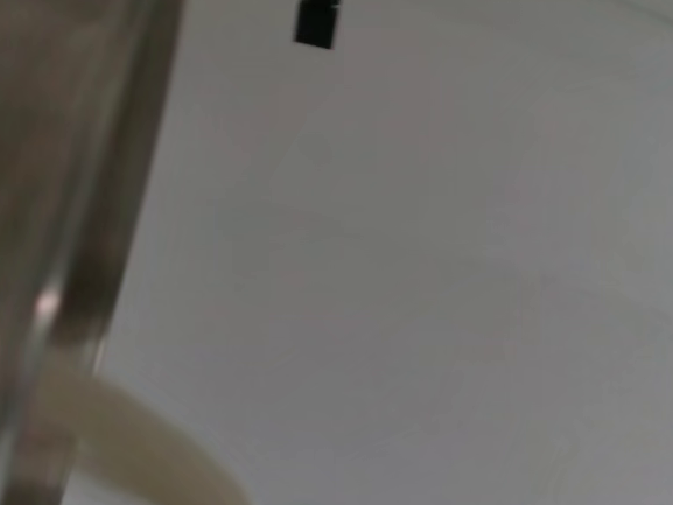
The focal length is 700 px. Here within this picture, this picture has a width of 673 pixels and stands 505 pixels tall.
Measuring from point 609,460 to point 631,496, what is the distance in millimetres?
29

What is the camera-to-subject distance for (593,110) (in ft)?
1.866

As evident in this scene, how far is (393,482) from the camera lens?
47.1 centimetres

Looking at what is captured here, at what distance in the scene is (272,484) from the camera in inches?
17.82

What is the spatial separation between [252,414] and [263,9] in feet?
0.952

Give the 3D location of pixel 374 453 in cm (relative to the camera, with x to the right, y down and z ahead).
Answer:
(2.6, 13.6, 48.0)

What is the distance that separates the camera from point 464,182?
533 mm

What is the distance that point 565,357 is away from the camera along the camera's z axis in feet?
1.735

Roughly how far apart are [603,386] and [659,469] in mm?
73

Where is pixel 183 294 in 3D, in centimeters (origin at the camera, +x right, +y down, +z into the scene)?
(-10.3, 2.8, 48.1)

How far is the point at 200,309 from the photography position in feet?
1.578

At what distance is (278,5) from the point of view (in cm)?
52.4

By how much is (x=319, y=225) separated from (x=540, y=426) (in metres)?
0.217

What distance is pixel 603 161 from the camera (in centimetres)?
56.3

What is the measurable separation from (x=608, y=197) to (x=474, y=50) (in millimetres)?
157

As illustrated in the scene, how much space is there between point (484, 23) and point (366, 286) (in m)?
0.234

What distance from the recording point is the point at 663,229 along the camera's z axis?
0.566m

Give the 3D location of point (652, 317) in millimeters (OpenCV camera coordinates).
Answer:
(247, 51, 551)
